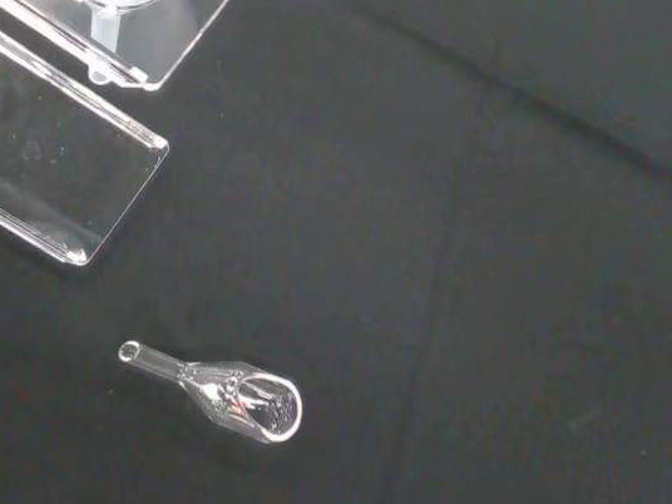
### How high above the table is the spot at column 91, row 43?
18.6 centimeters

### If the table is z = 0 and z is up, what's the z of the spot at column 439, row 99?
0.0 centimeters

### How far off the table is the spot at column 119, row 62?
18.7 centimeters

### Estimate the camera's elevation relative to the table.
42.9 centimeters

